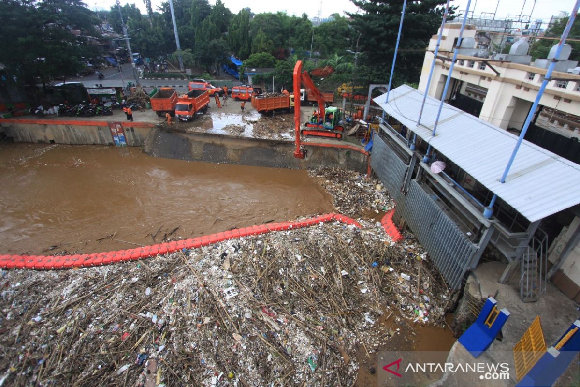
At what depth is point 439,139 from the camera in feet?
25.7

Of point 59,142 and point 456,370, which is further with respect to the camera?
point 59,142

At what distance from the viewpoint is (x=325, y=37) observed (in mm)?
40344

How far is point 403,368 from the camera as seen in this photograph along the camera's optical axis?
627 cm

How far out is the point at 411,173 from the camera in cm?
957

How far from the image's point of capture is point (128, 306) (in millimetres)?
6992

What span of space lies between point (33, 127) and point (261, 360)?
2246 centimetres

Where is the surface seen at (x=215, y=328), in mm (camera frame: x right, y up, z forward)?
(-1774, -3230, 6551)

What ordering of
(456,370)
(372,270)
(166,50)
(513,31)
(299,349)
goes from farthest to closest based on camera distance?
(166,50)
(513,31)
(372,270)
(299,349)
(456,370)

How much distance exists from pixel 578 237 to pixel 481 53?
26.8ft

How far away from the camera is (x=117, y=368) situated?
5.88m

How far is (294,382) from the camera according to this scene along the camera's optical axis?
5.88 m

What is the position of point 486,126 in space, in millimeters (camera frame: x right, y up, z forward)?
(5424, 1835, 7562)

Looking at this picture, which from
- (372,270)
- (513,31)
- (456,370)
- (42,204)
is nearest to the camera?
(456,370)

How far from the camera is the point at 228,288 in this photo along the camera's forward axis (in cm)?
741

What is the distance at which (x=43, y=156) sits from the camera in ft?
56.7

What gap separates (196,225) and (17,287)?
17.6ft

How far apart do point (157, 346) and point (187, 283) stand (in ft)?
5.31

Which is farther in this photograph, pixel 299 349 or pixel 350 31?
pixel 350 31

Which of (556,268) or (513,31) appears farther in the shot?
(513,31)

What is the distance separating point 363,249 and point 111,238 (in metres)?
9.42

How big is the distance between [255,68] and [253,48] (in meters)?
6.07

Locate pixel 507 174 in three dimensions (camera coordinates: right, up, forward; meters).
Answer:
(4.60, 0.39, 5.80)
